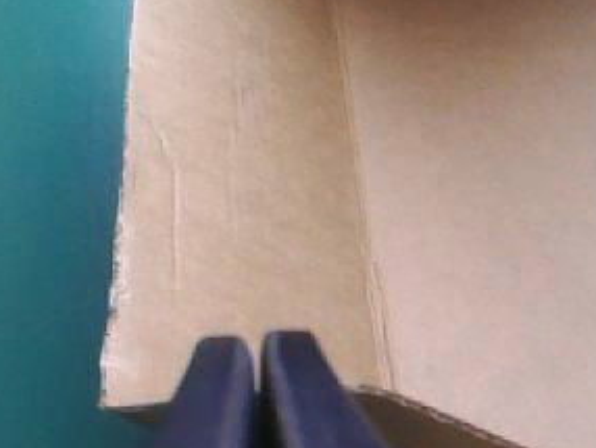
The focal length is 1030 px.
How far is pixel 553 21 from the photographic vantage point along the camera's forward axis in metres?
0.447

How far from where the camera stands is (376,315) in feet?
1.124

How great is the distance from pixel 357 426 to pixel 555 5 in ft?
1.284

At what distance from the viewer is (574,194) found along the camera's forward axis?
1.258 ft

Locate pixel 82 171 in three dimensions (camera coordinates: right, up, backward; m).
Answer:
(-0.089, 0.021, -0.421)

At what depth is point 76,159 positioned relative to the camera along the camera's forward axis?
1.403 ft

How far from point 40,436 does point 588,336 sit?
0.178 m

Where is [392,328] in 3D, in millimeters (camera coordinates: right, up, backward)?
(31, -34, -341)

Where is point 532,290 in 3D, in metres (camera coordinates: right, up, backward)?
(0.078, -0.022, -0.354)

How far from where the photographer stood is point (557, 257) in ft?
1.194

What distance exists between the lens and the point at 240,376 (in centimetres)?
10.5

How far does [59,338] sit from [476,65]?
0.202 m

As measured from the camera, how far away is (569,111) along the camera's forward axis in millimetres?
413

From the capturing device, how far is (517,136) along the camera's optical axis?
0.403 meters

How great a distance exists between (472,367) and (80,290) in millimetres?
141

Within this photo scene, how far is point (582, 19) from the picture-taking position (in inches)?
17.63
